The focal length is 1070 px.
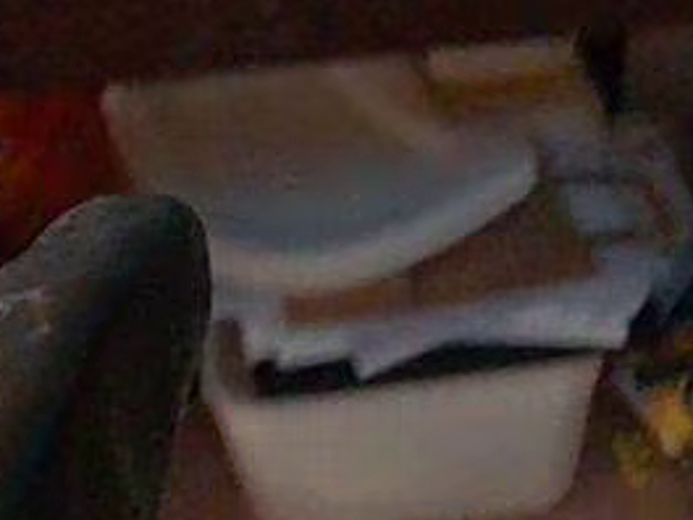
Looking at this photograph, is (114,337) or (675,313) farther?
(675,313)

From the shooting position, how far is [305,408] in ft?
2.69

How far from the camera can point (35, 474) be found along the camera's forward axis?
0.07 meters

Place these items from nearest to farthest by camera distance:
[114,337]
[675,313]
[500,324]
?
[114,337] < [500,324] < [675,313]

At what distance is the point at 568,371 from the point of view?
0.82 metres

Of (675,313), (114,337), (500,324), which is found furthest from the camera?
(675,313)

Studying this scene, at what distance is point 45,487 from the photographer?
0.219 feet

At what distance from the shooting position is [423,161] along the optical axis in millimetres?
851

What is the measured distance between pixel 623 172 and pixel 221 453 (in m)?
0.45

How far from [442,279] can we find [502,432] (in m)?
0.14

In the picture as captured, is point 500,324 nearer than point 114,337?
No

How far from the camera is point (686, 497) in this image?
37.21 inches

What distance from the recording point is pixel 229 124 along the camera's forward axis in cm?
88.5

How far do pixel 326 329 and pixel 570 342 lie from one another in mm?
190

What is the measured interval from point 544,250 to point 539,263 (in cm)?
1.4

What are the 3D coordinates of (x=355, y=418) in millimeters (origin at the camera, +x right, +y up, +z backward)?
(8, -122, -837)

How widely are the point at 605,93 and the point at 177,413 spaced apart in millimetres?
1097

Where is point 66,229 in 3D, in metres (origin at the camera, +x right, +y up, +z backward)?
(-0.023, 0.002, -0.091)

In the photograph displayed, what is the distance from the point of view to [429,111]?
904 mm

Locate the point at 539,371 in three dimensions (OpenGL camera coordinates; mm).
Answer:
(148, -86, -820)

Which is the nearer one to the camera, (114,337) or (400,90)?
(114,337)

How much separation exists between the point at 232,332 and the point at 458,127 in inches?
9.85

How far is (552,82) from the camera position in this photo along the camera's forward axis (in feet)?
3.16
